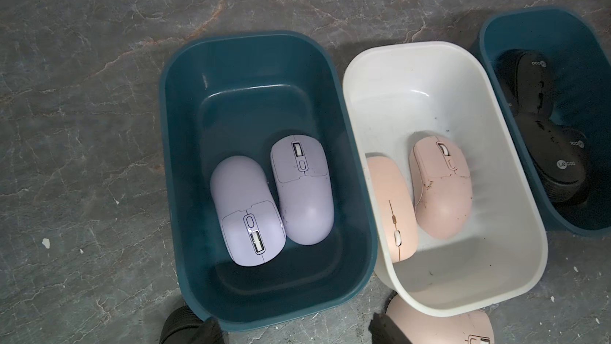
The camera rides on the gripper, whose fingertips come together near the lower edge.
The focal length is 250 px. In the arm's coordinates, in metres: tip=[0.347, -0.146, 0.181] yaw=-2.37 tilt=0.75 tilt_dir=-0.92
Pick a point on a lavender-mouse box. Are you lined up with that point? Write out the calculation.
Lavender-mouse box: at (183, 137)
Spot straight below the gripper: (281, 294)
Offset right in the picture: about -0.100 m
Offset up in the picture: about 0.140 m
Picture right, in the arm's axes = (cos(yaw), sin(yaw)) = (cos(-2.37), sin(-2.37)) = (-0.717, -0.697)
Picture up, in the arm's axes = (-sin(yaw), cos(yaw)) = (0.697, -0.717)
Move = offset right * picture right + offset up * picture up = -0.100 * (-0.717, -0.697) + 0.140 * (0.697, -0.717) = (0.169, -0.031) m
Target = tip + move = (0.347, -0.146) + (0.169, -0.031) = (0.516, -0.177) m
Length of the move = sqrt(0.169^2 + (-0.031)^2) = 0.172 m
Lined up (within 0.02 m)? 0.172 >= 0.02, so no
